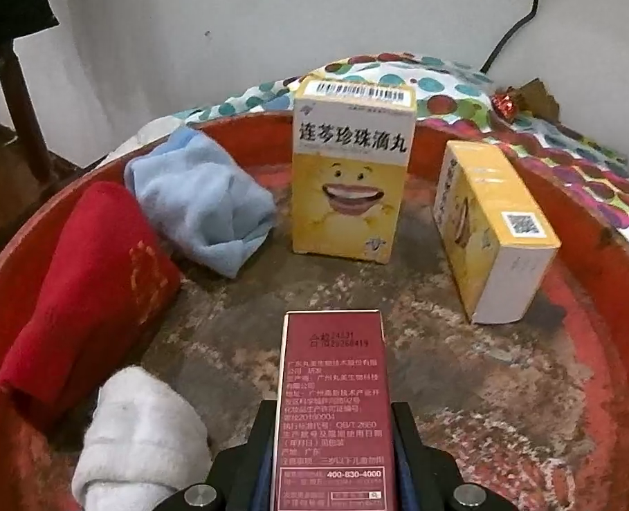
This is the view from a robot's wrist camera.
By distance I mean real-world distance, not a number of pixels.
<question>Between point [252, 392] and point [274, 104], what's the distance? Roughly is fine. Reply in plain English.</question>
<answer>The distance separating point [252, 392] and point [274, 104] is roughly 27 centimetres.</answer>
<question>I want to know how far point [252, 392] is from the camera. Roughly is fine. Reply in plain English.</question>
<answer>Point [252, 392] appears at a camera distance of 17 centimetres.</answer>
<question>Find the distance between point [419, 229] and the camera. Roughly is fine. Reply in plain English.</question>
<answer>The distance between the lens and point [419, 229] is 24 centimetres.</answer>
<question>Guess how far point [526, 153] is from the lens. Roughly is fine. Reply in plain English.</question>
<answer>Point [526, 153] lies at roughly 32 centimetres from the camera.</answer>
